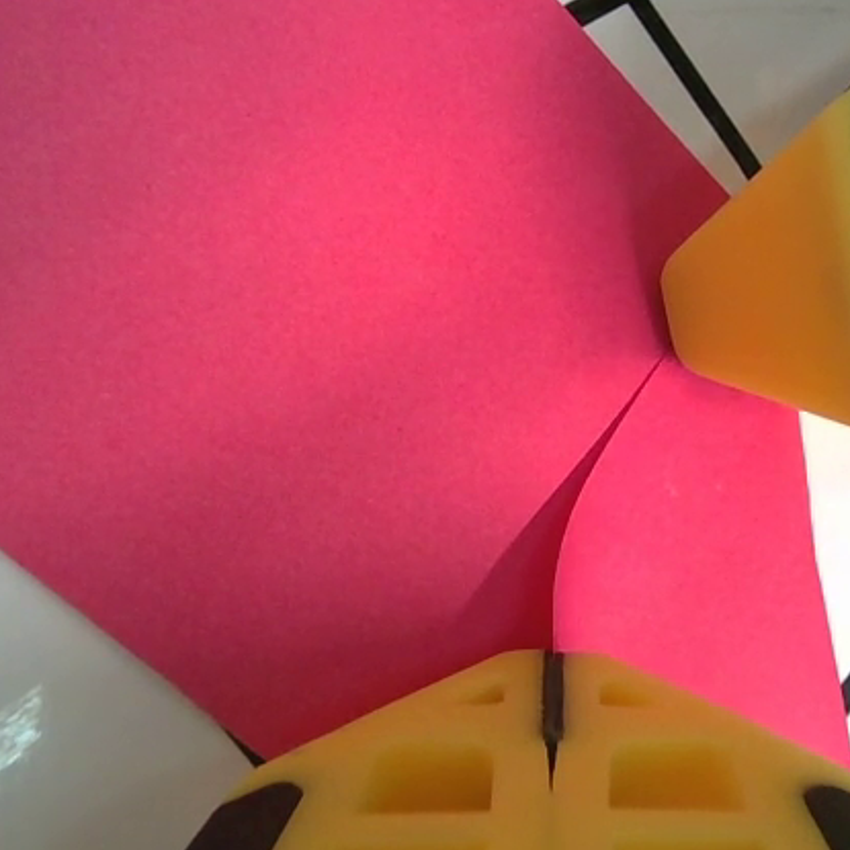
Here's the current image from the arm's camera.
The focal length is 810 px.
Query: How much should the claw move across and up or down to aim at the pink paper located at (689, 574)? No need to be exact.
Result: 18 millimeters right and 5 millimeters up
